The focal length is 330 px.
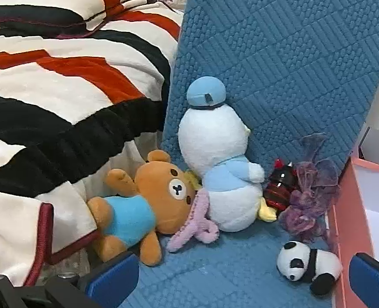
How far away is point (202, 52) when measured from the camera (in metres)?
0.584

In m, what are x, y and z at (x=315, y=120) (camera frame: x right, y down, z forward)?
(0.234, -0.067, 0.573)

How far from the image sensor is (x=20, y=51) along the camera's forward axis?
0.651 m

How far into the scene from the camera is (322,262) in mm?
466

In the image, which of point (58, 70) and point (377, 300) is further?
point (58, 70)

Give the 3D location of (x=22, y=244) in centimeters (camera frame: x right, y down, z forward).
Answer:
(-19.0, 9.4, 31.5)

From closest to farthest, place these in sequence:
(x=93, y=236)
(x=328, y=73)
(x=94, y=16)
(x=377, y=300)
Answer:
1. (x=377, y=300)
2. (x=93, y=236)
3. (x=328, y=73)
4. (x=94, y=16)

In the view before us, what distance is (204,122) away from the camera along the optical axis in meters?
0.561

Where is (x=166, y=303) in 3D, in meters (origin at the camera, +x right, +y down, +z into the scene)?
(-0.039, 0.216, 0.437)

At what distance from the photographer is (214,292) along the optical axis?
18.18 inches

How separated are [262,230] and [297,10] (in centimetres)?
40.5

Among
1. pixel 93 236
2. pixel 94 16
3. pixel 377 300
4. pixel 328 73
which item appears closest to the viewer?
pixel 377 300

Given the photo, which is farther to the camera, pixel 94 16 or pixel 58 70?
pixel 94 16

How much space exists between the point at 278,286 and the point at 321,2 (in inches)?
19.18

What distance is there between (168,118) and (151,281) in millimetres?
330

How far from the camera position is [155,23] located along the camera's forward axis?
0.897 m

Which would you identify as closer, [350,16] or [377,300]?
[377,300]

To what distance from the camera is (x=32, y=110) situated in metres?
0.479

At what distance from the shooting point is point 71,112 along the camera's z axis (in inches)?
19.77

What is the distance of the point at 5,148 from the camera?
1.296 ft

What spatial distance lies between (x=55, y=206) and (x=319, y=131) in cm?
47.5

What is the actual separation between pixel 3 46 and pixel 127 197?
0.529 metres

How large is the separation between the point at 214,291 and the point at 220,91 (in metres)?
0.338
